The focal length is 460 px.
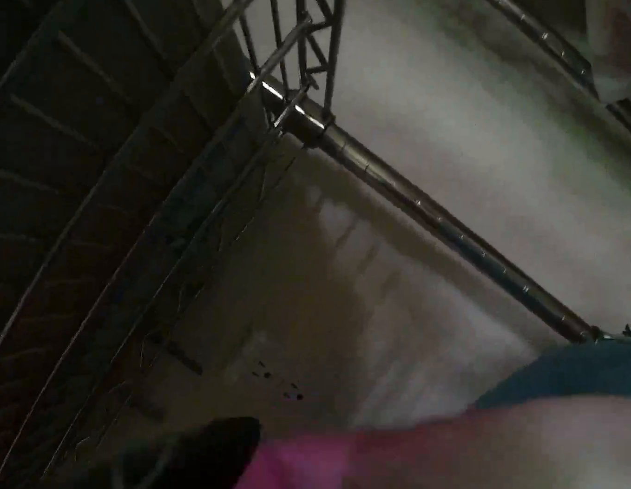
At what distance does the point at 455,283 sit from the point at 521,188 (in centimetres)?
14.2

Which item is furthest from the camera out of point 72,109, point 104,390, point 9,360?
point 104,390

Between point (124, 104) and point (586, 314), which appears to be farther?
point (586, 314)

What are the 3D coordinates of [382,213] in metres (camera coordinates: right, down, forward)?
(0.071, -0.038, 0.508)

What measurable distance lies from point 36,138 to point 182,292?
0.29 meters

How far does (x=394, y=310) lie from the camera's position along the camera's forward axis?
500 millimetres

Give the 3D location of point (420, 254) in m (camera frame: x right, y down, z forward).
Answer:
(0.115, 0.008, 0.505)

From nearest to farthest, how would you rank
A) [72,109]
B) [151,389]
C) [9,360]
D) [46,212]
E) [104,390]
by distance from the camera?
[72,109] < [46,212] < [9,360] < [104,390] < [151,389]

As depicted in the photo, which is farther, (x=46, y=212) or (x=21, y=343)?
(x=21, y=343)

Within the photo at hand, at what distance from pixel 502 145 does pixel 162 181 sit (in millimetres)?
411

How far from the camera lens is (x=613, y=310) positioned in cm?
51.0

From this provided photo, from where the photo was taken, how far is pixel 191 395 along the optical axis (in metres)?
0.49

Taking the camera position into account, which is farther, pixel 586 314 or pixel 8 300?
pixel 586 314

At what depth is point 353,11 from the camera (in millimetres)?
524

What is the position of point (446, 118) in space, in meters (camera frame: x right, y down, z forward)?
(0.147, -0.150, 0.520)

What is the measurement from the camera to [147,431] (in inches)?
19.42

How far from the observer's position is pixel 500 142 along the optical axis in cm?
51.9

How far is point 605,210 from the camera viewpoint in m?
0.52

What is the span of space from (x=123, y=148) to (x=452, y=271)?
15.61 inches

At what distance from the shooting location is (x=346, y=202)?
0.51m

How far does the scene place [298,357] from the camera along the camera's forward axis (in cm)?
49.5

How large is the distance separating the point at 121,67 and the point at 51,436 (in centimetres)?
29.6

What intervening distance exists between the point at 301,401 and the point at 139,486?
44.3cm
